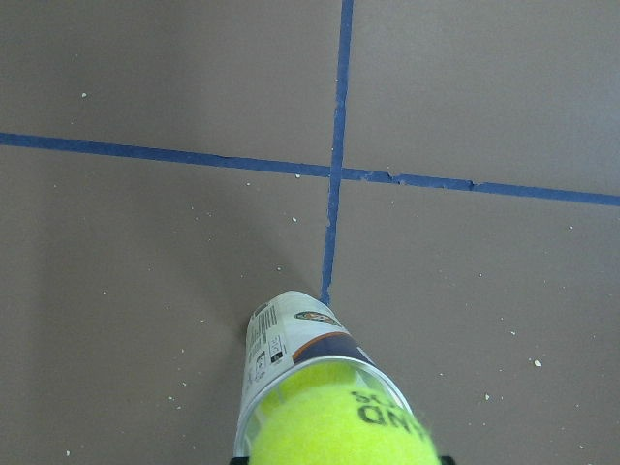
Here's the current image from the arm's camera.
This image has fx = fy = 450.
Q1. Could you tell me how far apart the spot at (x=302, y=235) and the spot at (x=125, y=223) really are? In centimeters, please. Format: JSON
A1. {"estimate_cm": 14.8}

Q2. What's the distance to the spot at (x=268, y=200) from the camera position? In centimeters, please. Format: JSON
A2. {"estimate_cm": 38.8}

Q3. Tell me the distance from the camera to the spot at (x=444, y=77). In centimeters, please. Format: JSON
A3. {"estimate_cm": 40.4}

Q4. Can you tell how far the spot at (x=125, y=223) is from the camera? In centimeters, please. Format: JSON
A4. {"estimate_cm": 37.4}

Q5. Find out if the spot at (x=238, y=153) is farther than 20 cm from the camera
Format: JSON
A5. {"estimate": true}

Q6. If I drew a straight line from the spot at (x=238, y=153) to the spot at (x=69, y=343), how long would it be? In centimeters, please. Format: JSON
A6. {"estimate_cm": 21.1}

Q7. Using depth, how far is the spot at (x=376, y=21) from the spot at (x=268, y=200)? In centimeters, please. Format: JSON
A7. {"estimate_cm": 18.3}

